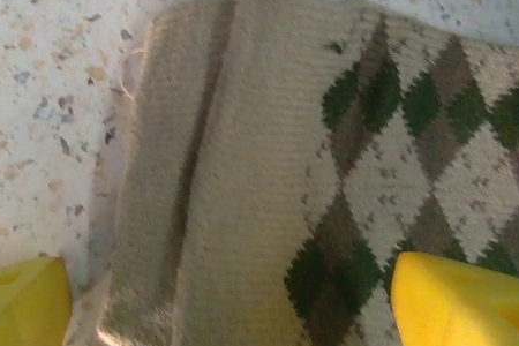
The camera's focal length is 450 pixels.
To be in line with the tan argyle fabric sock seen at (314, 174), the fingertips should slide 1.9 centimeters to the right.
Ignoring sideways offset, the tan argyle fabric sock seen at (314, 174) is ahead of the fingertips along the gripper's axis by 1.6 centimeters.
